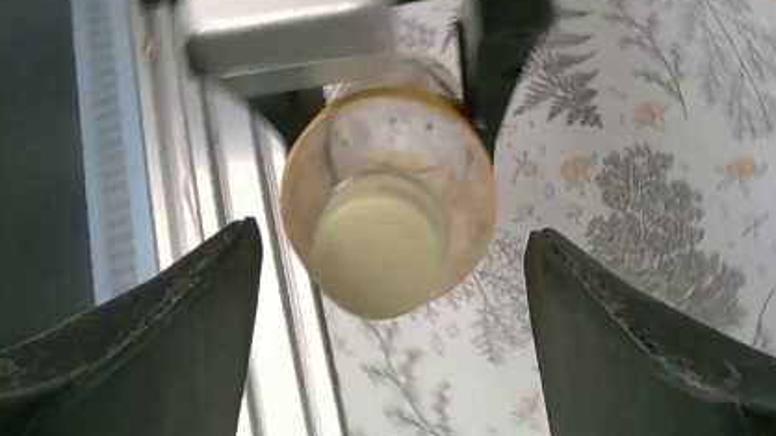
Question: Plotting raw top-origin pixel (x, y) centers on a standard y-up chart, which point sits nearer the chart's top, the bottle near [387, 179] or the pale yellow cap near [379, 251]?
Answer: the pale yellow cap

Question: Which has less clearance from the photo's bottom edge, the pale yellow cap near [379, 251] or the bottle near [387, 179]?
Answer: the pale yellow cap

